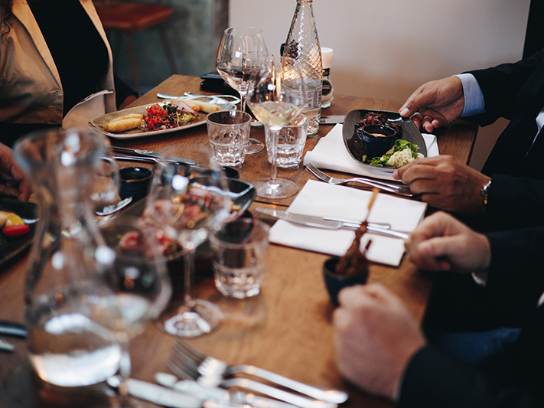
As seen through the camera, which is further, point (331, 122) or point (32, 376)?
point (331, 122)

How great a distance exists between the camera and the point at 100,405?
586 mm

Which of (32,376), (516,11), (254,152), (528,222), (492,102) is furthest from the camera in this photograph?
(516,11)

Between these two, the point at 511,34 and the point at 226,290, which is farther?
the point at 511,34

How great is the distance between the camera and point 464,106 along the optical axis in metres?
1.59

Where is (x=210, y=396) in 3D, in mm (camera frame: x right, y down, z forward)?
(-78, 244, 586)

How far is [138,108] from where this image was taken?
1.55 m

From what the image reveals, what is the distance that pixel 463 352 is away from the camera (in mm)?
1110

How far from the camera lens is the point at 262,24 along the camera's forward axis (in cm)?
270

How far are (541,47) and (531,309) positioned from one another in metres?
1.57

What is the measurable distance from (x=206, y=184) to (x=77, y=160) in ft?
0.78

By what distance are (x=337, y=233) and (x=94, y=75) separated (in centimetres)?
146

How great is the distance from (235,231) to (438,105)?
107 cm

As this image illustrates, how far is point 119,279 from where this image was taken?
0.58 metres

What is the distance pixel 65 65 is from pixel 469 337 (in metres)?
1.76

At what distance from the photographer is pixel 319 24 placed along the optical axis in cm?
262

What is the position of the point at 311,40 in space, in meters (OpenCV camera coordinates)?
(0.13, -0.56, 1.57)

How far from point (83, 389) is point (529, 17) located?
2.25m

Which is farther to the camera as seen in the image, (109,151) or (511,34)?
(511,34)

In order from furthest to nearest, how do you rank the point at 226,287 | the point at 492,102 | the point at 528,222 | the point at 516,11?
the point at 516,11, the point at 492,102, the point at 528,222, the point at 226,287

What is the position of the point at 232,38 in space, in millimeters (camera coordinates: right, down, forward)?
(-119, -496, 1388)

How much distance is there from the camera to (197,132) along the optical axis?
1.47 m

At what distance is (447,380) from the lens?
23.8 inches
